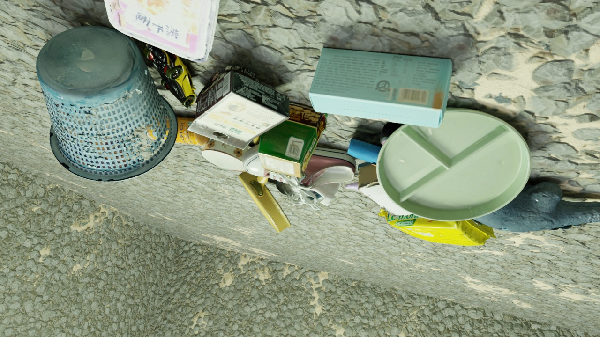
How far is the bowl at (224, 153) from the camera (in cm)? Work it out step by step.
Edge pixels: (201, 153), (242, 163)
Physical size: about 9.9 cm
Apparent size = sqrt((242 - 201)^2 + (163 - 153)^2) = 42 px
Focal length: about 430 px
Depth = focal length * physical size / apparent size = 430 * 9.9 / 42 = 101.4 cm
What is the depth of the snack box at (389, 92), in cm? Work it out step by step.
Edge pixels: (313, 77), (448, 95)
Physical size: about 17.9 cm
Apparent size = sqrt((448 - 313)^2 + (95 - 77)^2) = 136 px
Depth = focal length * physical size / apparent size = 430 * 17.9 / 136 = 56.6 cm
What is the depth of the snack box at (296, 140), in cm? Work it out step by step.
Edge pixels: (305, 105), (273, 172)
Physical size: about 13.5 cm
Apparent size = sqrt((305 - 273)^2 + (172 - 105)^2) = 74 px
Depth = focal length * physical size / apparent size = 430 * 13.5 / 74 = 78.4 cm
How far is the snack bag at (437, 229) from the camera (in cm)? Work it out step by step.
Edge pixels: (378, 215), (493, 230)
Physical size: about 28.6 cm
Apparent size = sqrt((493 - 378)^2 + (230 - 215)^2) = 116 px
Depth = focal length * physical size / apparent size = 430 * 28.6 / 116 = 106.0 cm
